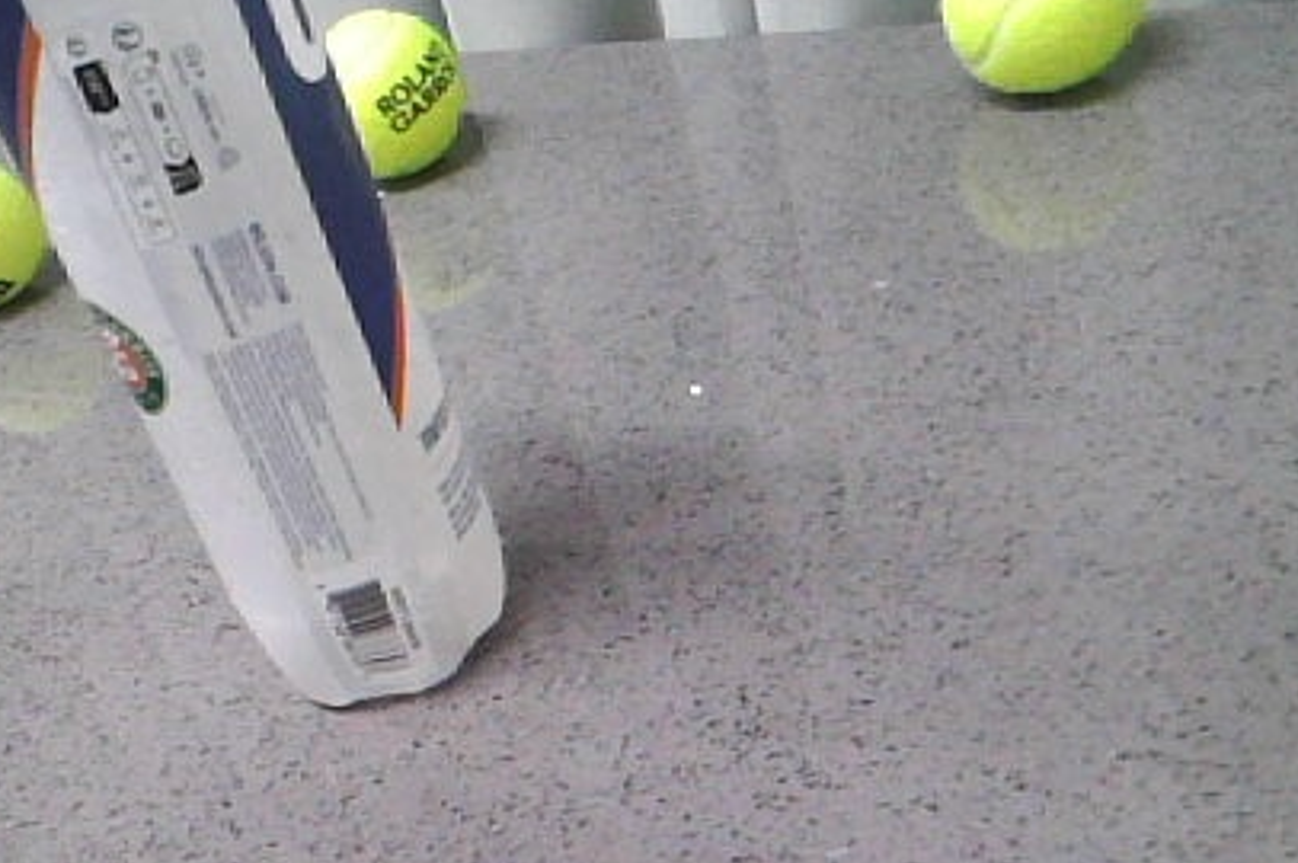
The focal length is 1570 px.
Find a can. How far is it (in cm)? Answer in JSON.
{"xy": [135, 30], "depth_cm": 28.9}
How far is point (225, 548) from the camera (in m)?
0.38
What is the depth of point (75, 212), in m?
0.32
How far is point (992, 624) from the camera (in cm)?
38.3
